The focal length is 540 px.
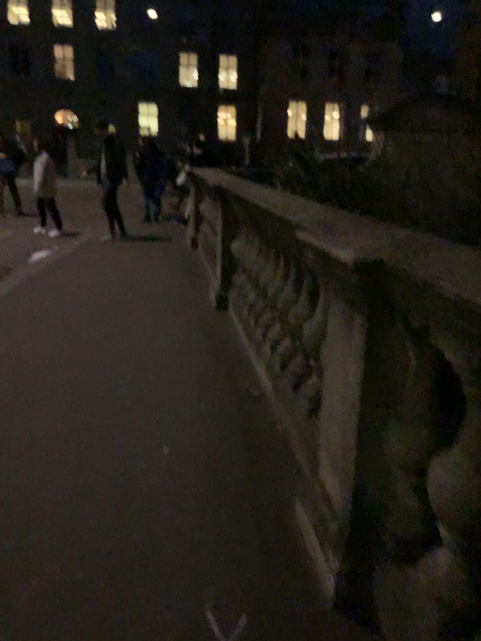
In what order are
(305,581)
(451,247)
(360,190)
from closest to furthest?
(451,247)
(305,581)
(360,190)

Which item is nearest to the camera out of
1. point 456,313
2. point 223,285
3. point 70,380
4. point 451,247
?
point 456,313

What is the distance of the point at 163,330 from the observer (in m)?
4.11

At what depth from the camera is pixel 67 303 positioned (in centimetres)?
483

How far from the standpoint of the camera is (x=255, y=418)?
2.80 m

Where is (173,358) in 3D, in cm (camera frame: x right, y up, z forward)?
(-44, -30, 358)

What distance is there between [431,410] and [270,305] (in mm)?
1788

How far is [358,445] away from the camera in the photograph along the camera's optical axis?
151 centimetres

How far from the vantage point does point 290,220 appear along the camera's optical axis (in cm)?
225

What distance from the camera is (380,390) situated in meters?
1.47

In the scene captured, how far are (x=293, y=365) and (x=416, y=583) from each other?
1.32 m

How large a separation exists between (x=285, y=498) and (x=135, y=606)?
745 mm

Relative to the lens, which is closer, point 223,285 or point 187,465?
point 187,465

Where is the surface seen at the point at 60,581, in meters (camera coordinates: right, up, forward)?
(-0.57, -0.84, 1.69)

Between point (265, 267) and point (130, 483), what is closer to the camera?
point (130, 483)

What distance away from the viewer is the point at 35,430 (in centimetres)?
264

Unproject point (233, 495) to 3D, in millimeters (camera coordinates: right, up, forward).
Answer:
(-26, -730, 2148)

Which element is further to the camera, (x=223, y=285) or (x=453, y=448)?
(x=223, y=285)

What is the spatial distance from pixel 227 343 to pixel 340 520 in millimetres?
2278

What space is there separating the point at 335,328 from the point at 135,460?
112cm

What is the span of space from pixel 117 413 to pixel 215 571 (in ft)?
4.10

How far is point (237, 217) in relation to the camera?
409cm

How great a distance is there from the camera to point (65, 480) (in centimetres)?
223
